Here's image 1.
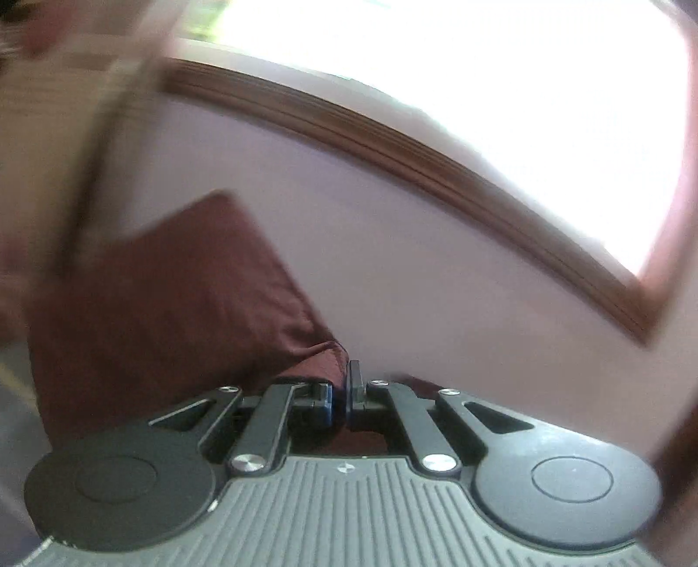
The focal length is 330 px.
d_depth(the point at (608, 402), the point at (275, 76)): 13 centimetres
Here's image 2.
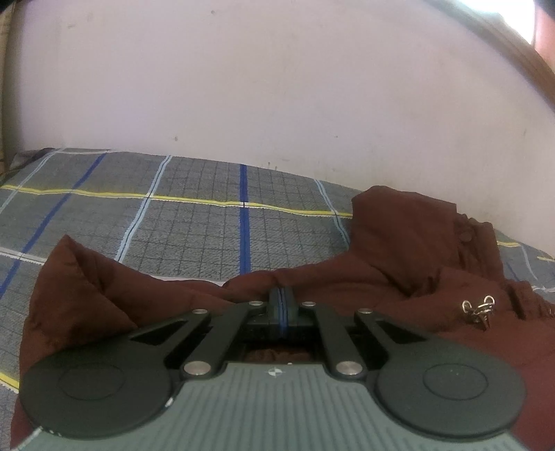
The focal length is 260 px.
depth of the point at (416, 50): 26 centimetres
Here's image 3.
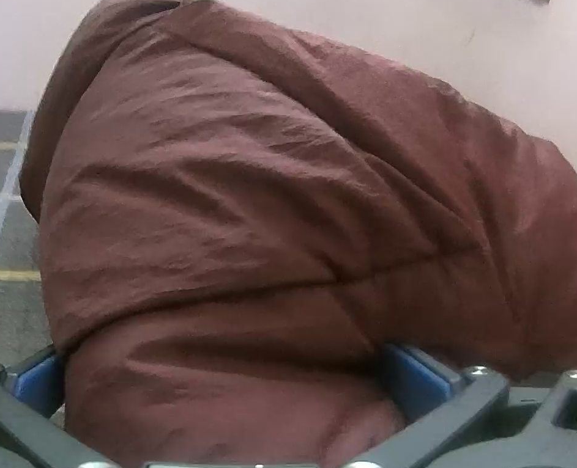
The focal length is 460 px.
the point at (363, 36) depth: 59 centimetres
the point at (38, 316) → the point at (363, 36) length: 55 centimetres
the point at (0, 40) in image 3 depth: 45 centimetres
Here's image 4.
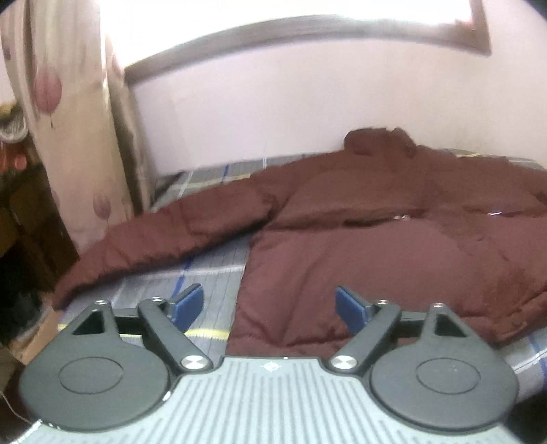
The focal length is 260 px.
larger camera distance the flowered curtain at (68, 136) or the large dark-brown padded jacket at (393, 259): The flowered curtain
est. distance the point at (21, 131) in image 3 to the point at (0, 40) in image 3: 12 centimetres
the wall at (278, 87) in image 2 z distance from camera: 31 centimetres
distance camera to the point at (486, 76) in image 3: 68 centimetres
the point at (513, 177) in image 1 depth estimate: 54 centimetres
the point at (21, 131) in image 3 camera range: 50 centimetres
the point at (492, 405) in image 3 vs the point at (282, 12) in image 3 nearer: The point at (492, 405) in image 3
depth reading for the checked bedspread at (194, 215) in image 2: 25 centimetres
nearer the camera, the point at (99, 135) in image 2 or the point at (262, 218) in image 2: The point at (262, 218) in image 2
